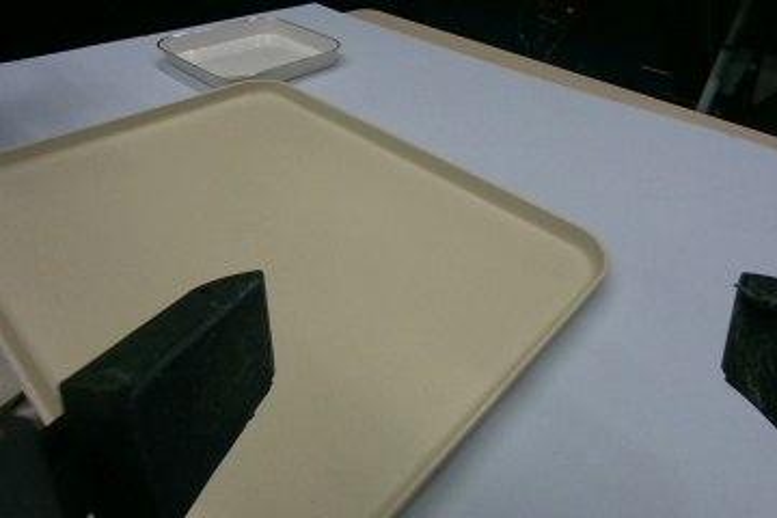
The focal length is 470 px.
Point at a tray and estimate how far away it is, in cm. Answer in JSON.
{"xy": [257, 48], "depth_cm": 54.5}
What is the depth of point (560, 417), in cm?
21.3
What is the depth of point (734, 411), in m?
0.221
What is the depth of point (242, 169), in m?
0.349
